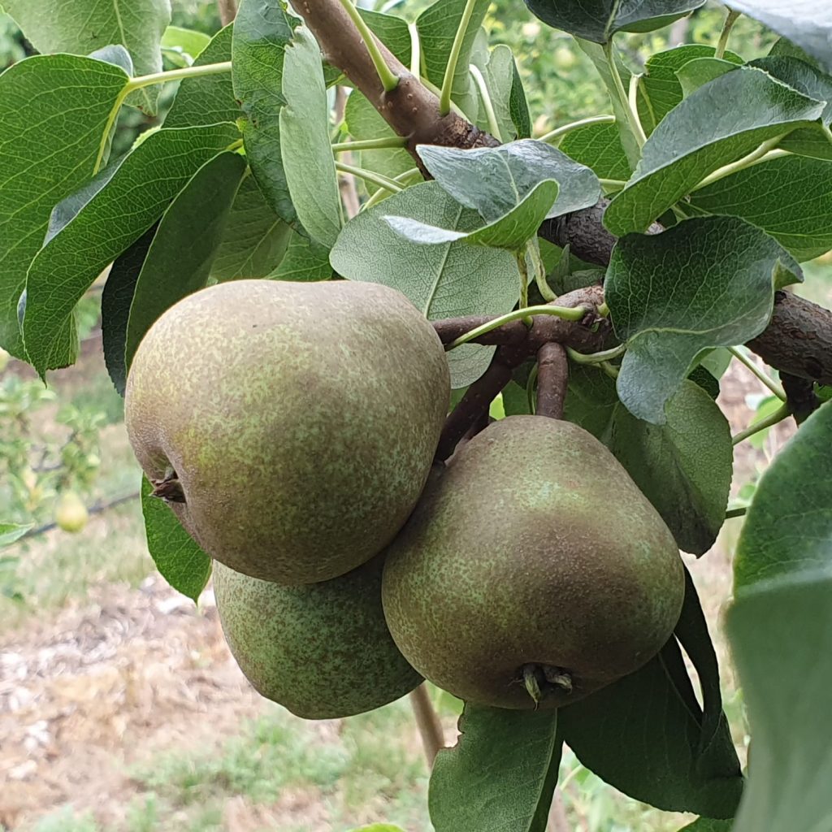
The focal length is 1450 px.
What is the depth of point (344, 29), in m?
0.404
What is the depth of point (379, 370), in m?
0.323
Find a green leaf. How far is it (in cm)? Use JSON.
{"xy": [108, 231], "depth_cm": 38.8}
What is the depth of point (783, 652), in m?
0.261
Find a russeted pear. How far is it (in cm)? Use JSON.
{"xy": [289, 420], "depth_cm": 31.0}
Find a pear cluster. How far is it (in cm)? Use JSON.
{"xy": [387, 517], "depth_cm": 32.9}
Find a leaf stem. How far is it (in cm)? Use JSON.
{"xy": [518, 315], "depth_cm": 35.0}
